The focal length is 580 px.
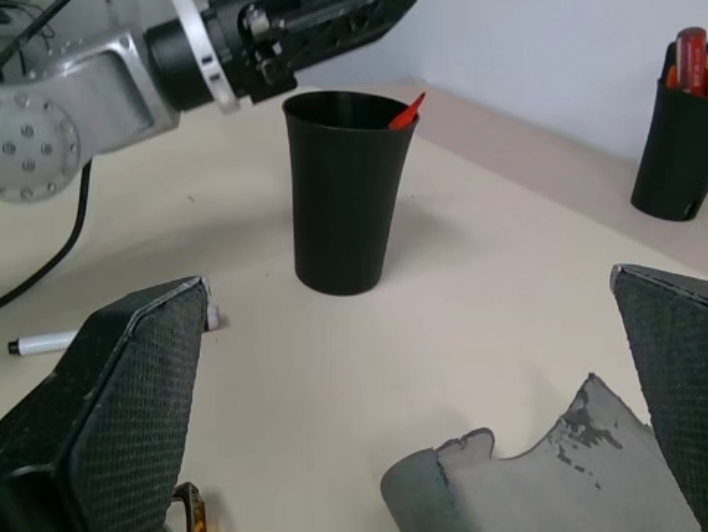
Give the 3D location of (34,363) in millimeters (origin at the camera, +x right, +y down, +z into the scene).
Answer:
(-166, 51, 302)

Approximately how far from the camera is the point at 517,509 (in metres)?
0.245

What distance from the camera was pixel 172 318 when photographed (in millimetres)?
86

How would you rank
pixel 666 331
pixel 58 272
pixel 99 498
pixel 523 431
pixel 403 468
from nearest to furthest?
pixel 99 498 < pixel 666 331 < pixel 403 468 < pixel 523 431 < pixel 58 272

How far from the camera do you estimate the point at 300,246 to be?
372 millimetres

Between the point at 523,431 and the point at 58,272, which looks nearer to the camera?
the point at 523,431

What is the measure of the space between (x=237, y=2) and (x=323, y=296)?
17.9 centimetres

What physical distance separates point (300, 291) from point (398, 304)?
0.064 m

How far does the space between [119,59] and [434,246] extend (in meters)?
0.252

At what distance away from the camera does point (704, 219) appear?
21.34 inches

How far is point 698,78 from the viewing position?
47.7 cm

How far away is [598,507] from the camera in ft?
0.811

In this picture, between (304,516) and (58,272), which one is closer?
(304,516)

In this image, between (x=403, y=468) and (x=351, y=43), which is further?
(x=351, y=43)

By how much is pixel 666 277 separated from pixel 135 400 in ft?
0.257

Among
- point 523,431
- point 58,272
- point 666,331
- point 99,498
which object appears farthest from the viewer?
point 58,272

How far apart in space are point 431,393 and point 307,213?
0.128 metres

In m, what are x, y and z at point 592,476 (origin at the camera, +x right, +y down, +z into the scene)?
(0.104, 0.092, 0.252)

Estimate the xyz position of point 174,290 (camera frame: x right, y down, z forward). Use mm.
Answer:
(-28, 4, 90)

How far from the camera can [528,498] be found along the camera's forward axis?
9.85 inches

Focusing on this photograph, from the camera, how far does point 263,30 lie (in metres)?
0.286

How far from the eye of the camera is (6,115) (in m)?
0.271

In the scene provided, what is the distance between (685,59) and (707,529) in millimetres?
506
